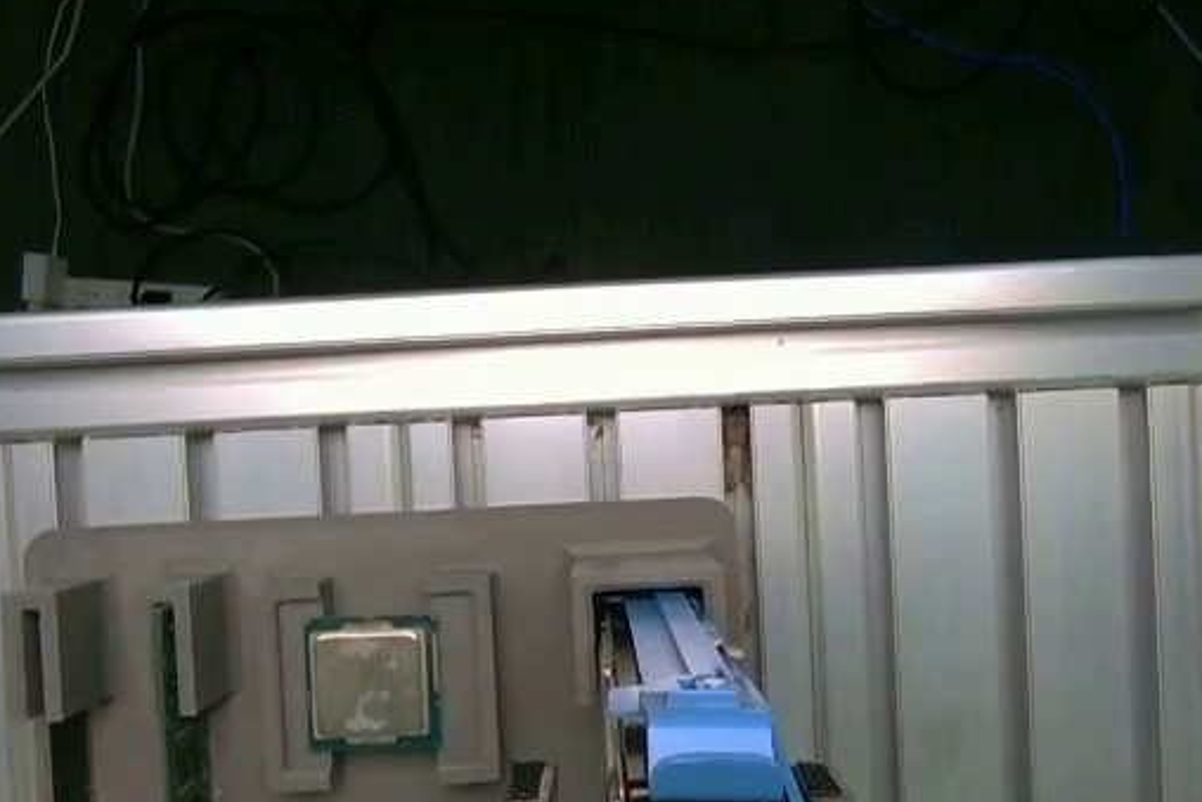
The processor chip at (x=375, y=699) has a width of 34 mm.
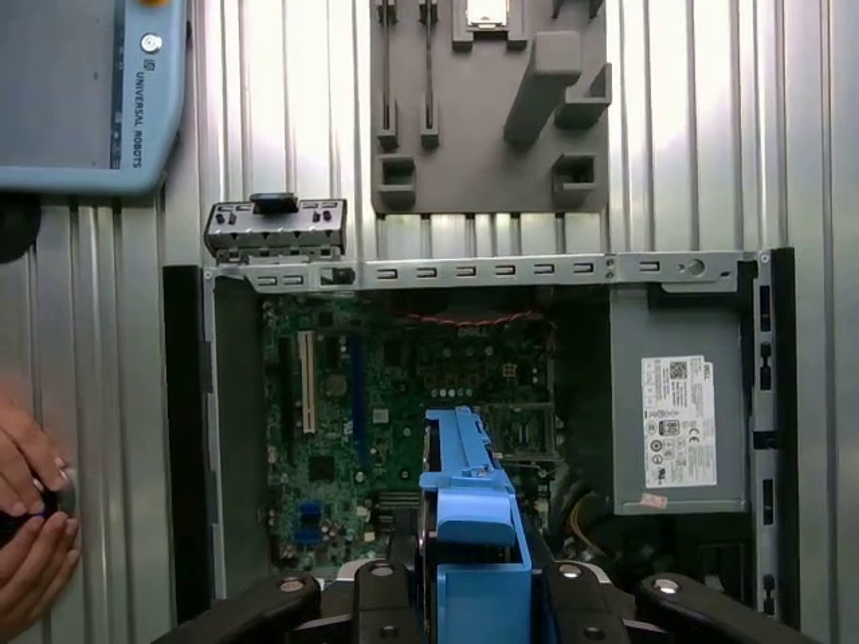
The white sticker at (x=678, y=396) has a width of 42 mm.
